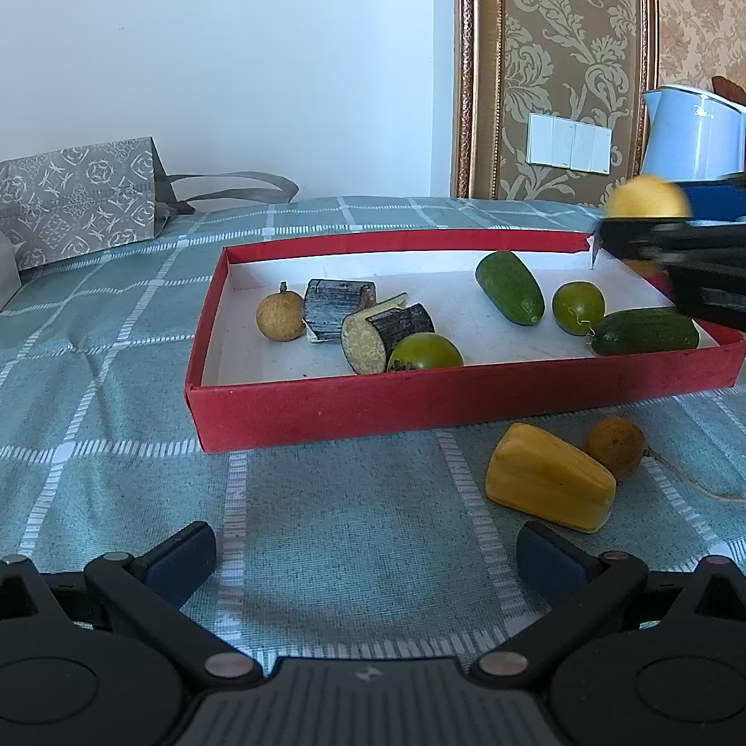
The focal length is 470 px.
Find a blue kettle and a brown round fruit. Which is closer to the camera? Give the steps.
Blue kettle: at (700, 130), depth ≈ 38.1 cm
Brown round fruit: at (279, 311), depth ≈ 24.7 cm
Compare the depths: 24.7 < 38.1
Answer: brown round fruit
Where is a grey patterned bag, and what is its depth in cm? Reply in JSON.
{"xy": [75, 201], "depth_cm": 39.2}
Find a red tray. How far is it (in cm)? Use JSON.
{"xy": [235, 415], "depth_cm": 17.8}
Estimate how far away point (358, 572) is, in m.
0.15
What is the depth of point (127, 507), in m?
0.16
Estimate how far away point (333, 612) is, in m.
0.13
